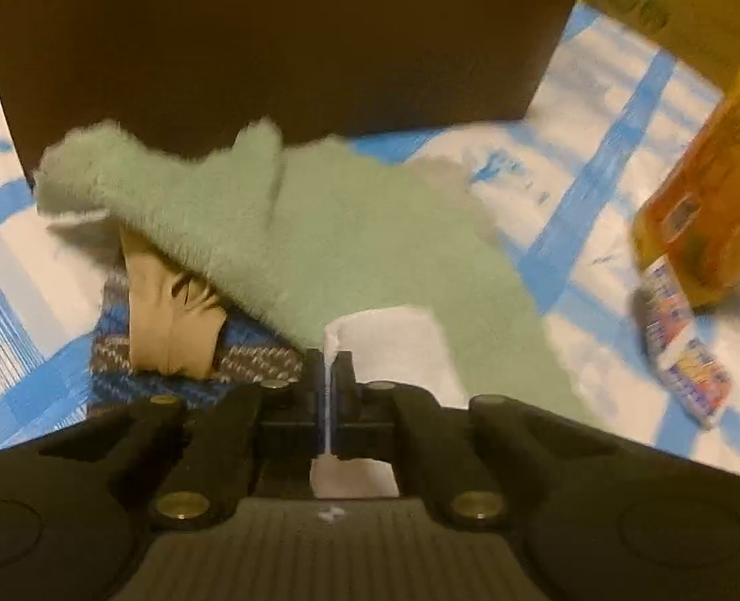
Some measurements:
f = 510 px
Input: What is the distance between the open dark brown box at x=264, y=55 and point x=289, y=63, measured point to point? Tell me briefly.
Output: approx 15 millimeters
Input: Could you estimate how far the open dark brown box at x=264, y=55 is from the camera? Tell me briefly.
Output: 218 millimeters.
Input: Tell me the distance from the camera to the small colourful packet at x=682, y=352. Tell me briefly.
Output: Estimated at 252 millimeters.
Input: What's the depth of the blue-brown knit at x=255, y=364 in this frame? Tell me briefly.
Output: Approximately 186 millimeters.
